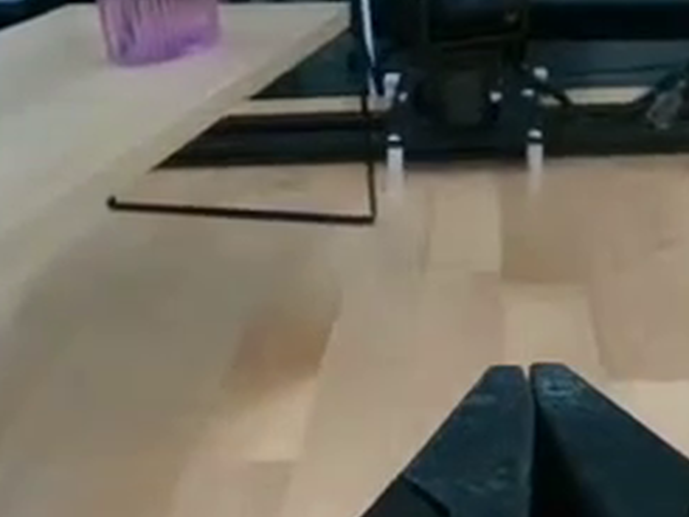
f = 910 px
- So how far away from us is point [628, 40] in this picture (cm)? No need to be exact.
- 93 cm
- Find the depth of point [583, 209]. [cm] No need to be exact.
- 60 cm
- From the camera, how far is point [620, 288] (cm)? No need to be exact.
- 51 cm
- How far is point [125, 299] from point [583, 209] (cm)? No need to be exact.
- 30 cm
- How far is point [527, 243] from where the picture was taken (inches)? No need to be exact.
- 22 in
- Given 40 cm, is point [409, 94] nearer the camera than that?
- no
